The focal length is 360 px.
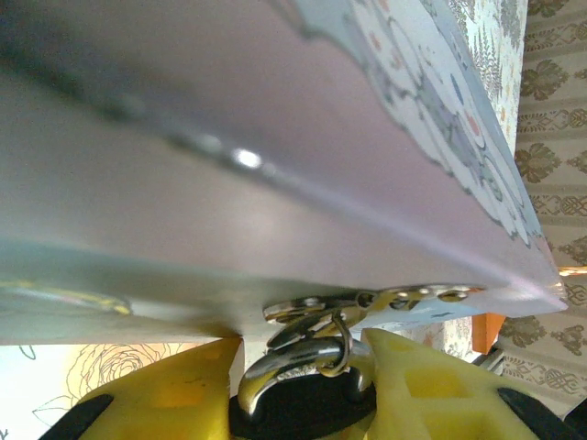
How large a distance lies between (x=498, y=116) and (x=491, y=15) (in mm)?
129

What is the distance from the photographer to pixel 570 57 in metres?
0.578

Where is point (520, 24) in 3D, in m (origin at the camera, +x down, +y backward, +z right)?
(-0.302, -0.544, 0.344)

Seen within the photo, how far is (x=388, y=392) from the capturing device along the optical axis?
6.9cm

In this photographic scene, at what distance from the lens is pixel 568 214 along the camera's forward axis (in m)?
0.571

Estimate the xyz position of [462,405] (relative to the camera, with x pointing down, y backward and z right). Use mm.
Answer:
(31, -60, 28)

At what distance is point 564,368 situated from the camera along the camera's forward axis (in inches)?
22.09

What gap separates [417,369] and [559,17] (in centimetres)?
75.9

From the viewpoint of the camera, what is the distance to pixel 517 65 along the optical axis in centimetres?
54.7

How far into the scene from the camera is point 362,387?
7.4 cm

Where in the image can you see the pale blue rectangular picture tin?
(275, 165)

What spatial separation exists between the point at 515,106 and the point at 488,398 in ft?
2.061

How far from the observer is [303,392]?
2.83 inches

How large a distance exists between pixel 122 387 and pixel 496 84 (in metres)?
0.543

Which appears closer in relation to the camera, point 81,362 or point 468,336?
point 81,362

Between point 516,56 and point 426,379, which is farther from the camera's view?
point 516,56

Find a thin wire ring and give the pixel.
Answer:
(341, 341)

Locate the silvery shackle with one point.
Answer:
(281, 365)

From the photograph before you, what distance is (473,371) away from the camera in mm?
69

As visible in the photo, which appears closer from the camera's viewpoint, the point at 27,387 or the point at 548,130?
the point at 27,387
